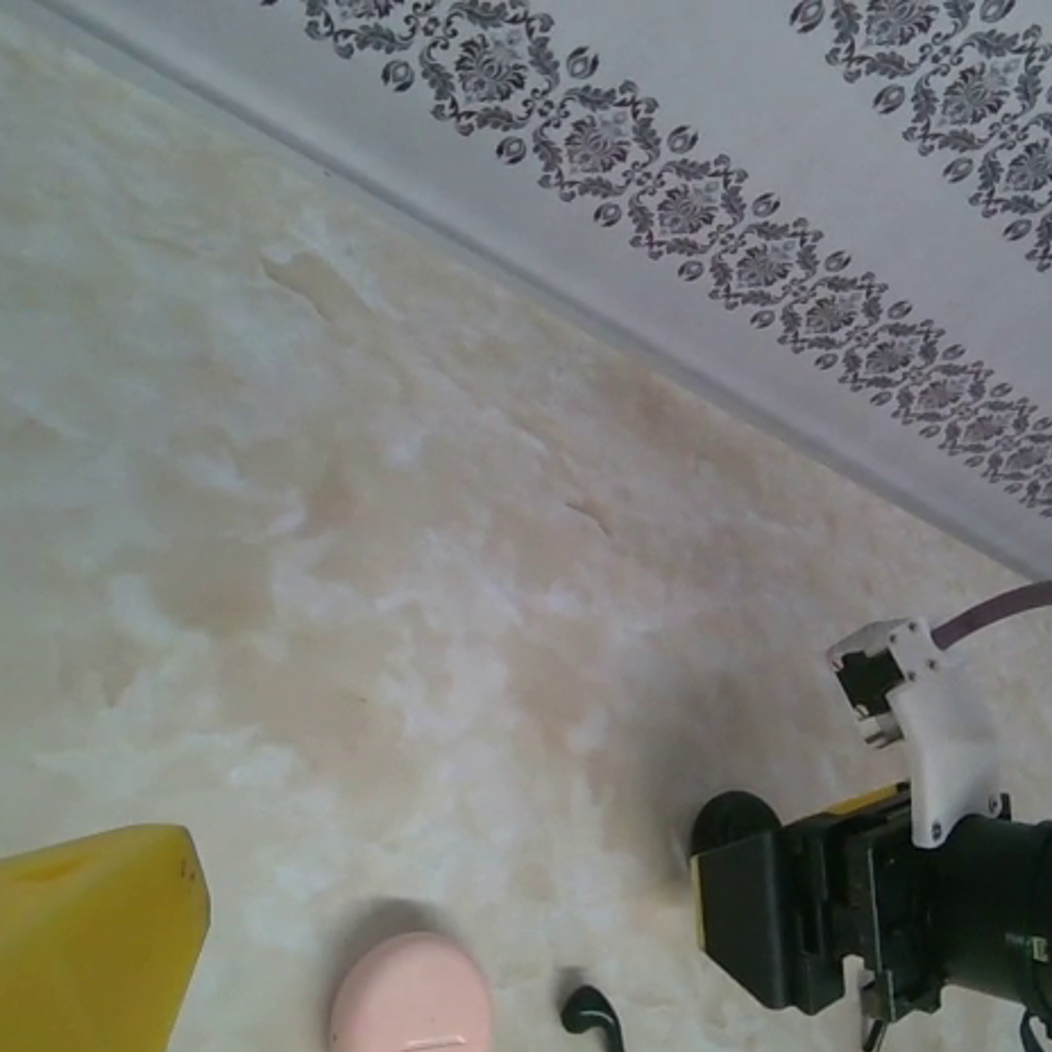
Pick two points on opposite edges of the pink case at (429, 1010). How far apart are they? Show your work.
True span ≈ 4.8 cm
Endpoints: (332, 1010), (490, 1010)
Span in the image = 490 - 332 = 158 px
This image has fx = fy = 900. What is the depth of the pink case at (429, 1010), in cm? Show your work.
Distance from the camera = focal length * true span / span in the image = 900 * 4.8 / 158 = 27.3 cm
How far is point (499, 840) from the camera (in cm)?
31.9
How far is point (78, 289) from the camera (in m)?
0.296
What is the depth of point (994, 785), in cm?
32.5
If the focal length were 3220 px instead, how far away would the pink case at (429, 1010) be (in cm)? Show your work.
Distance from the camera = focal length * true span / span in the image = 3220 * 4.8 / 158 = 97.8 cm
